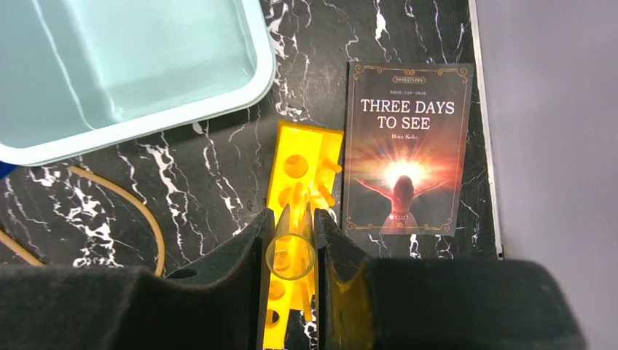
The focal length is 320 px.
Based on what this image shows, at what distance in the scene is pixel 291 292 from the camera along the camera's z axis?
1.045 feet

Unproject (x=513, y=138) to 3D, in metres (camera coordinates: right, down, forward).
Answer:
(0.252, -0.049, 0.388)

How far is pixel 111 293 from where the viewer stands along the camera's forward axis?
0.03 m

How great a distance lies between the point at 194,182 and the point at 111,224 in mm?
111

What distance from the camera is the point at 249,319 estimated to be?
0.07 metres

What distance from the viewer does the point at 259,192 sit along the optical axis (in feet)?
1.27

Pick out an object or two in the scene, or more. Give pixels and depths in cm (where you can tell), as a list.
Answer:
- clear glass tube (290, 251)
- yellow rack (304, 168): 29.5 cm

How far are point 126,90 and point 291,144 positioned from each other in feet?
0.68

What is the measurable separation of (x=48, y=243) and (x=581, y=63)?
600mm

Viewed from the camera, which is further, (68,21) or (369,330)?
(68,21)

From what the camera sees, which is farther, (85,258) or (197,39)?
(85,258)

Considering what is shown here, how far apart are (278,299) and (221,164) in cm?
16.8

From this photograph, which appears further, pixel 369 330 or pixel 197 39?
pixel 197 39

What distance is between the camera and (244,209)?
0.39 metres

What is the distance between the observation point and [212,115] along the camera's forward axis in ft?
0.75

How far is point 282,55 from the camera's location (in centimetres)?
36.1

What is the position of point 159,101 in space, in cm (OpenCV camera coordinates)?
(-16.9, -8.6, 35.4)

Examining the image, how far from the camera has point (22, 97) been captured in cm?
24.7
